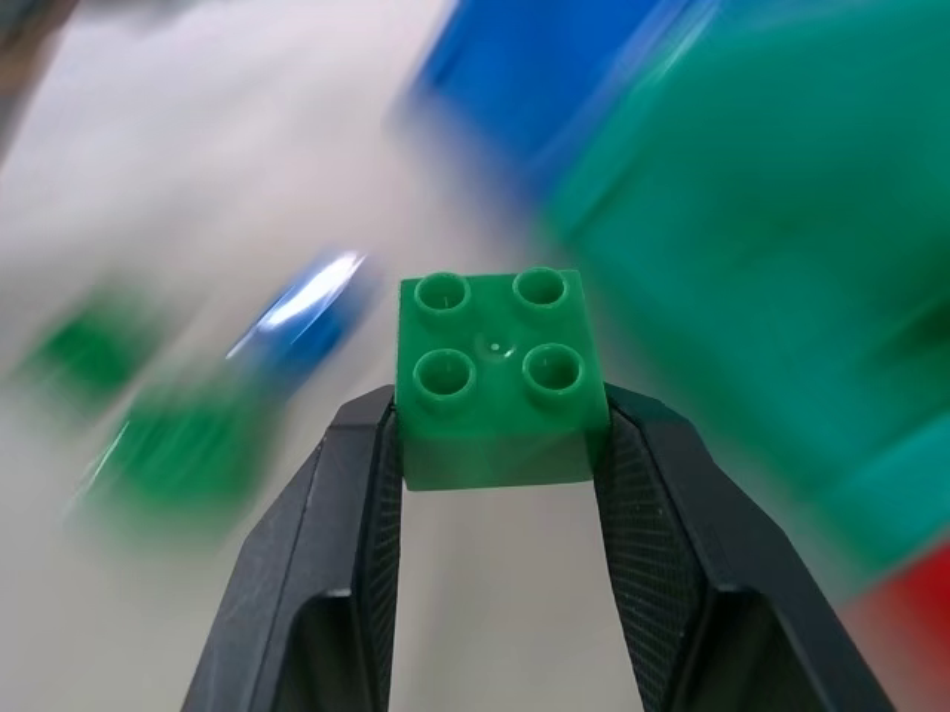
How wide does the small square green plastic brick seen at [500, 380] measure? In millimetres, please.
Something like 31 mm.
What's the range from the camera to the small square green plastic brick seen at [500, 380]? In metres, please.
0.089 m.
